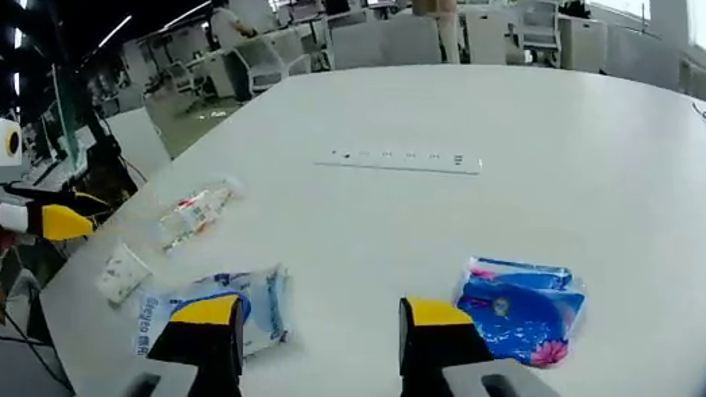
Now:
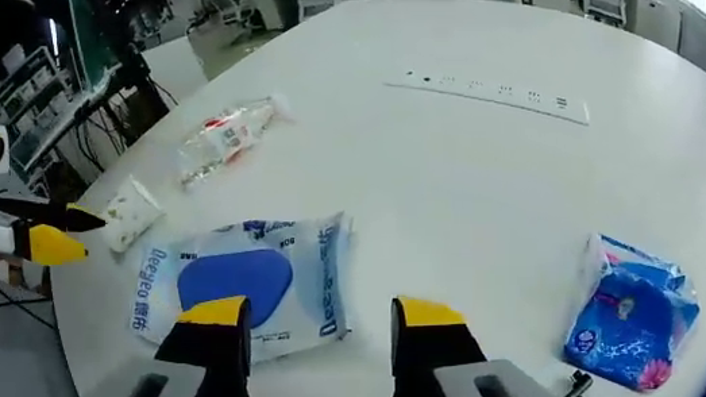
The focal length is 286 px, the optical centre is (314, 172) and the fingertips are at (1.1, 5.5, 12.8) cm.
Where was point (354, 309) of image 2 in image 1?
[292, 324]
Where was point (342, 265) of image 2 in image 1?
[280, 297]
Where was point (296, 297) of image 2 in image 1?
[253, 320]
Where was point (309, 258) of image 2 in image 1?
[260, 295]
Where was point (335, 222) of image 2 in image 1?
[275, 270]
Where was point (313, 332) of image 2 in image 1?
[266, 339]
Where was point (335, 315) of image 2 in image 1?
[278, 326]
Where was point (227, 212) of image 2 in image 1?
[200, 270]
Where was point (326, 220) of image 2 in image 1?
[269, 269]
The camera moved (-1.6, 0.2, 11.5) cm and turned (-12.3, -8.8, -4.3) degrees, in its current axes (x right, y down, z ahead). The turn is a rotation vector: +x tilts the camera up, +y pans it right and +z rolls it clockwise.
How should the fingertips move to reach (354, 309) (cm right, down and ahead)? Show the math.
Match in image 1: (292, 324)
Lens distortion: too large to triangulate
Estimated depth ~ 18.2 cm
Right of the camera ~ 2.8 cm
Down from the camera ~ 9.7 cm
Offset = (right, down, depth) - fingertips = (2.8, 9.7, 18.2) - (1.1, 5.5, 12.8) = (1.7, 4.2, 5.4) cm
Would closing now pinch that exact spot? no
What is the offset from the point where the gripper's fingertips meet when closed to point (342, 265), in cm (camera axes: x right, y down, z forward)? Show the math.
Match in image 1: (280, 297)
Lens distortion: too large to triangulate
Estimated depth ~ 18.0 cm
Right of the camera ~ 1.8 cm
Down from the camera ~ 6.1 cm
Offset = (right, down, depth) - fingertips = (1.8, 6.1, 18.0) - (1.1, 5.5, 12.8) = (0.7, 0.6, 5.2) cm
Would closing now pinch that exact spot? no
